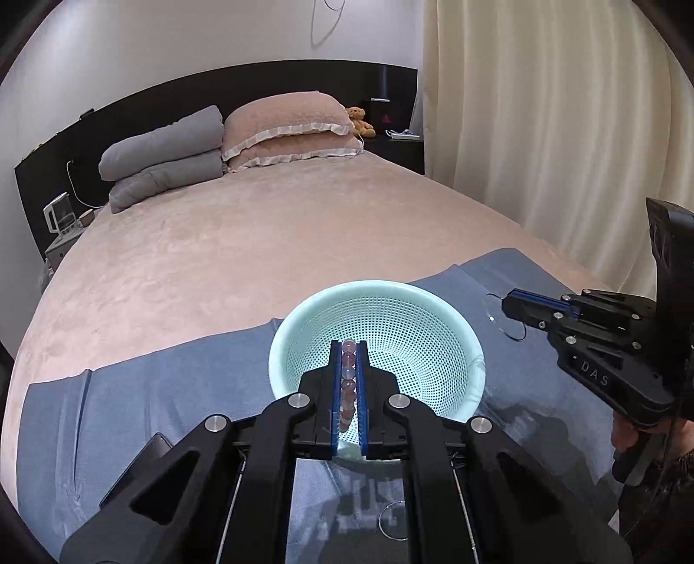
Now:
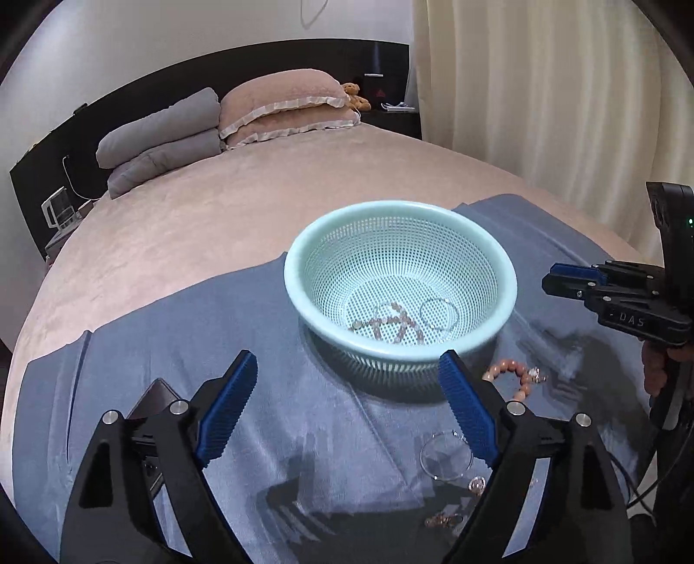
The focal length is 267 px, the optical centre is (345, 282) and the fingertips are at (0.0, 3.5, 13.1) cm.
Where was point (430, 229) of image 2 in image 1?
[412, 310]
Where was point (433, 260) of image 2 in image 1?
[413, 337]
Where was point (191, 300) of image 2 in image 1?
[188, 357]
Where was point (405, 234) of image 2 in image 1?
[389, 312]
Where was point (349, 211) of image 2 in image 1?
[337, 291]
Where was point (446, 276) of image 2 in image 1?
[422, 355]
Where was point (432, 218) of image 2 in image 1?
[416, 301]
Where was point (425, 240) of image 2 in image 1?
[407, 319]
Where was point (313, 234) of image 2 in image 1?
[300, 316]
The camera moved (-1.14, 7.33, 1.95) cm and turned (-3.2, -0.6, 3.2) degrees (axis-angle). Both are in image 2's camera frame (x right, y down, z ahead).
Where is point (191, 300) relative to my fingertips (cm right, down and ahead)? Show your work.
Same point in image 1: (188, 357)
Lens distortion: too large to triangulate
Depth by eye ≈ 29.3 cm
Right of the camera ≈ -19.1 cm
Down from the camera ≈ 2.3 cm
Offset = (right, down, depth) - fingertips = (-19.1, 2.3, 29.3) - (0.0, 3.5, 13.1) = (-19.1, -1.2, 16.2) cm
If I closed now, would that point be between the fingertips? no
